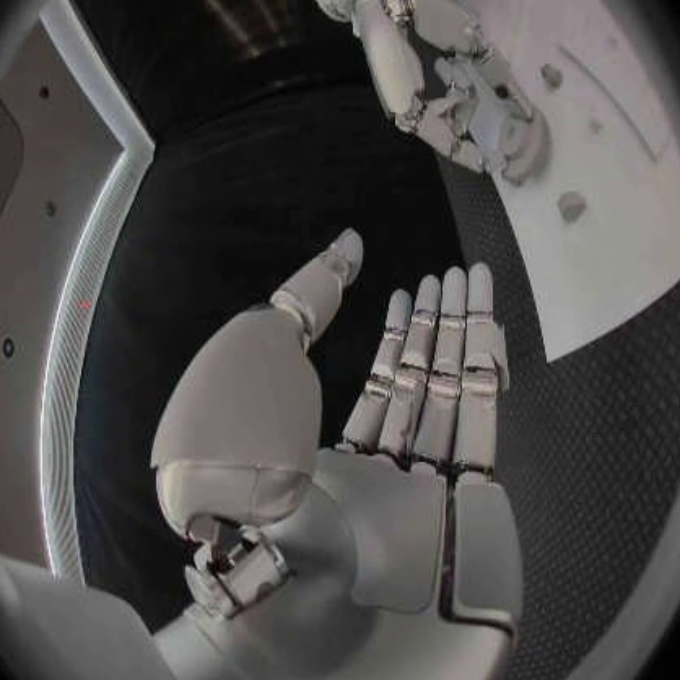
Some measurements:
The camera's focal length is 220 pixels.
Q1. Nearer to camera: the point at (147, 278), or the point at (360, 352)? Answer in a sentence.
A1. The point at (360, 352) is closest.

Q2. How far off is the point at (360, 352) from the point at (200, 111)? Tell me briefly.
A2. Roughly 183.3 cm.

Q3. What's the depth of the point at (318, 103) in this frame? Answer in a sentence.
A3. It's roughly 98.8 cm from the lens.

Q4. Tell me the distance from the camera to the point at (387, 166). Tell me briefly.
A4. Estimated at 79.7 cm.

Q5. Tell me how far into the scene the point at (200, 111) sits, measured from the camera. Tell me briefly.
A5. Depth: 109.1 cm.

